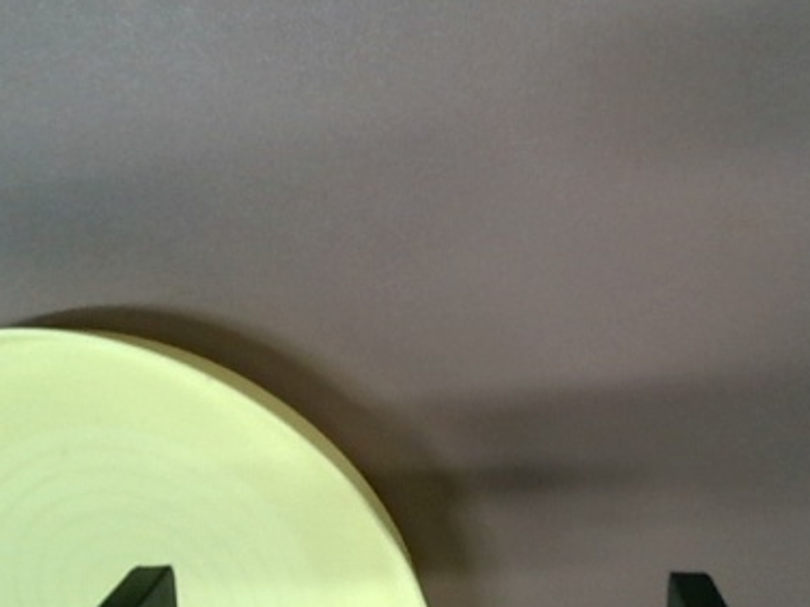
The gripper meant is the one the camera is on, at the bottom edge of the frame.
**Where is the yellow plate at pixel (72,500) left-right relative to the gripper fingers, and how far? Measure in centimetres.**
left: 9.9 cm

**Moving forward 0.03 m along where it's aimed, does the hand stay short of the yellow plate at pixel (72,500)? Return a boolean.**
true

